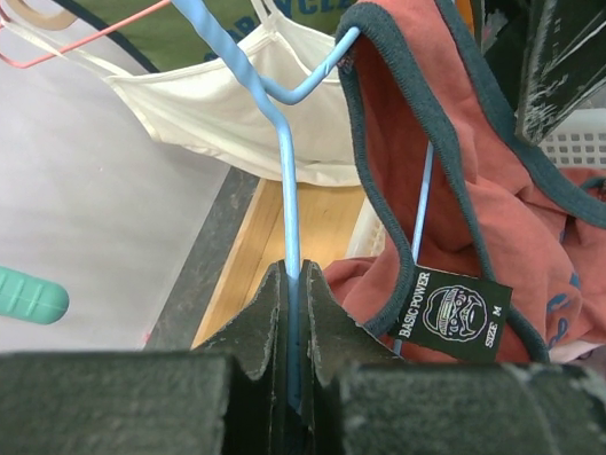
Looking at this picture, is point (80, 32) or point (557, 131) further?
point (80, 32)

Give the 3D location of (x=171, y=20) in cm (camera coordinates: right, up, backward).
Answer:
(-14.0, 22.0, -46.7)

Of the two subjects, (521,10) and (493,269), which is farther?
(521,10)

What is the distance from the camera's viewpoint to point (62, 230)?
0.634m

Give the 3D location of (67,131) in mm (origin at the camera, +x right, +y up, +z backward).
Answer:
(-331, 135, -619)

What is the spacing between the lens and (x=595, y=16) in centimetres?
20.7

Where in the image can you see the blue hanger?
[285,170]

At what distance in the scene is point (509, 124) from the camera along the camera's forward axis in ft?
0.786

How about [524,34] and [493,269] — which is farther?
[524,34]

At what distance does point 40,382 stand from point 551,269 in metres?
0.262

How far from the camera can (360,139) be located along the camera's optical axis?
20.7 cm

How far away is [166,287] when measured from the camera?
0.762 meters

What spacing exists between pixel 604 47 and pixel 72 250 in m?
0.659

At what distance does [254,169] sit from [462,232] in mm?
372

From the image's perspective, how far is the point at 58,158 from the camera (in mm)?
617

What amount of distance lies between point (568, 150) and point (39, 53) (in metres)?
0.635

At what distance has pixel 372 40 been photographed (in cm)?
17.6

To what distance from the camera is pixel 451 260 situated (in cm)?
23.6
